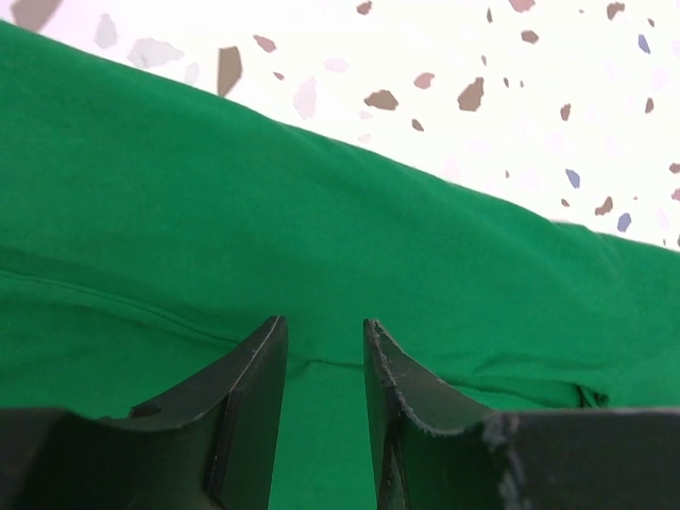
how much further forward from the gripper tips to the green cloth seen at (171,218)
A: 108 mm
B: 24 mm
C: 51 mm
D: 229 mm
C
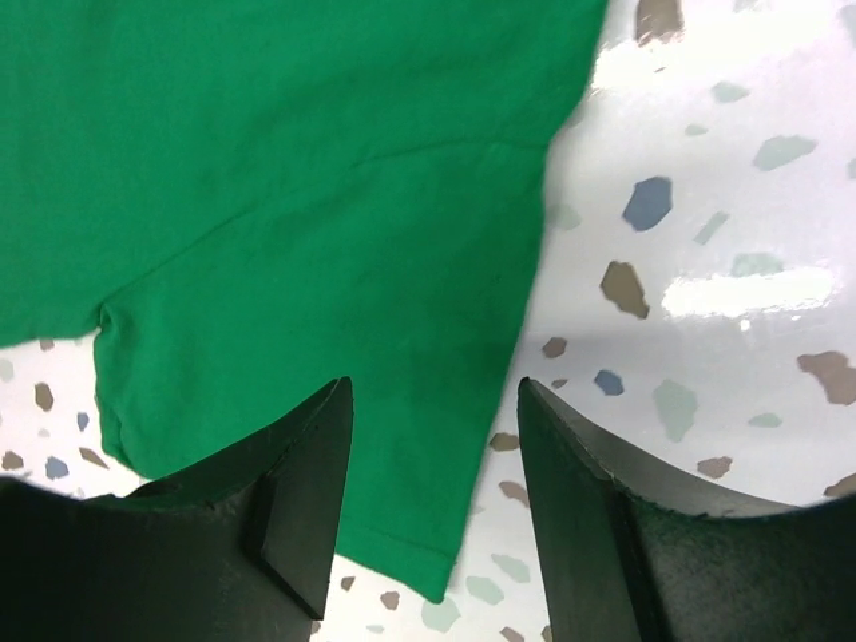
how much further forward from the gripper tips to the green cloth seen at (281,193)
A: 49 mm
B: 152 mm
C: 104 mm
D: 71 mm
D
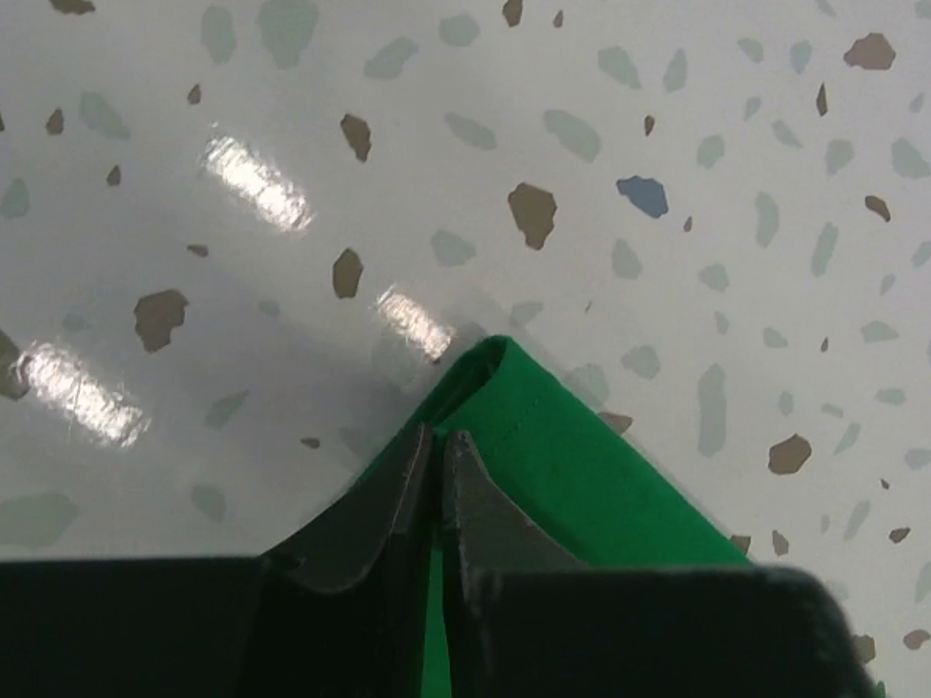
how much further forward from the gripper tips to the green cloth seen at (550,454)
25 mm.
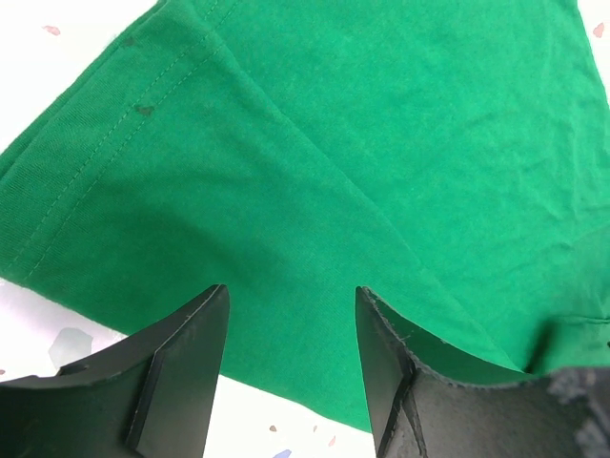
how much further forward from the gripper tips to the green cloth seen at (289,152)
A: 63 mm
B: 90 mm
A
